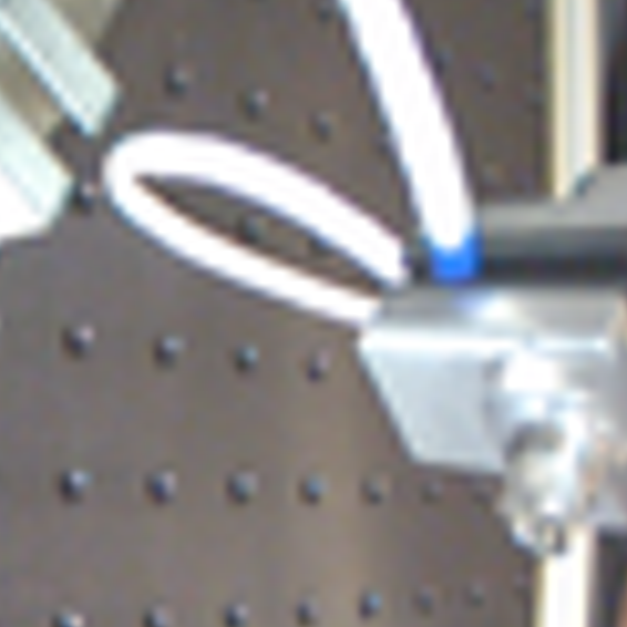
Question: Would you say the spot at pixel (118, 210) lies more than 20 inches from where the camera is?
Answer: nope

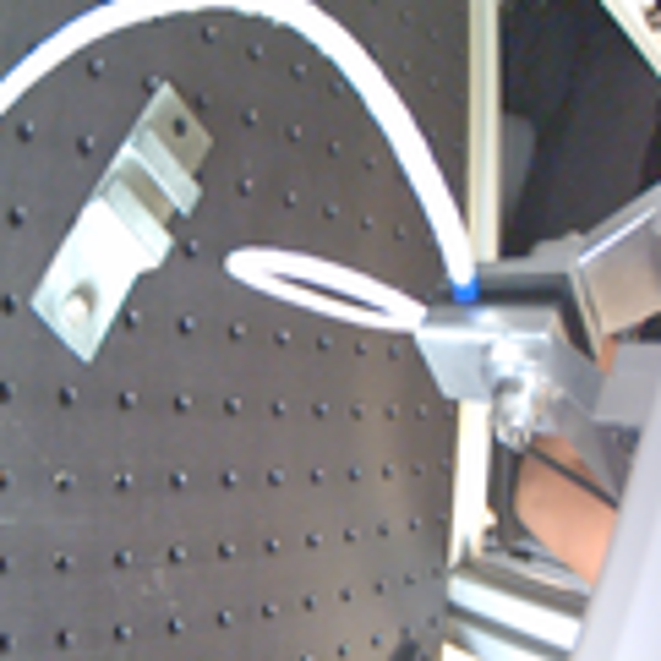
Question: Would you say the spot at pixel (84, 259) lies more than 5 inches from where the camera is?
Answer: yep

